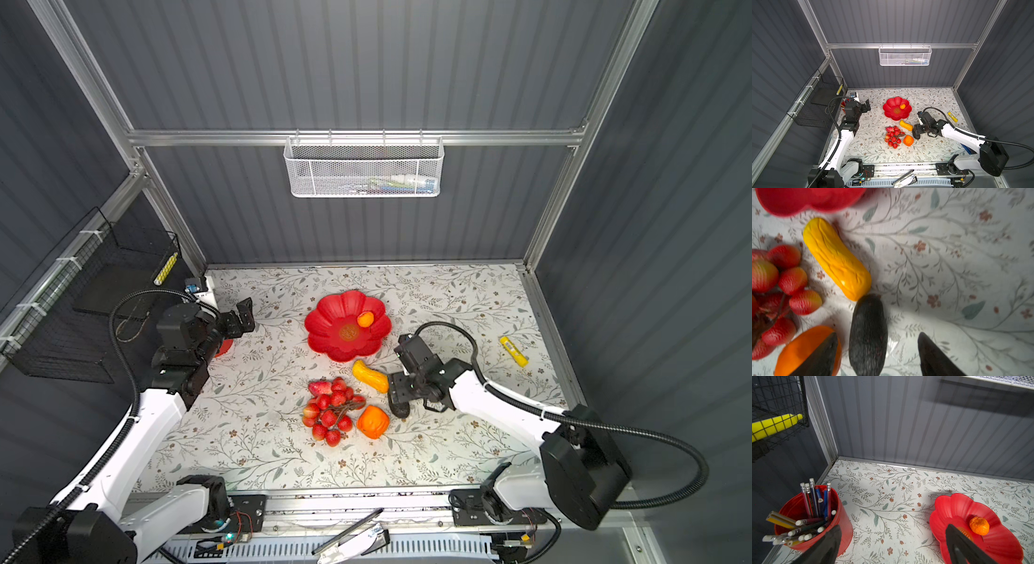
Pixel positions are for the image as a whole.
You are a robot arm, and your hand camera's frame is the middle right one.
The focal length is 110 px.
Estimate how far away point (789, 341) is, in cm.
17.1
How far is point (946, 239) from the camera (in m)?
0.153
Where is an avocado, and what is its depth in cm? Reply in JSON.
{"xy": [867, 316], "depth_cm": 12.6}
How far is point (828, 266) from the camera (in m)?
0.134
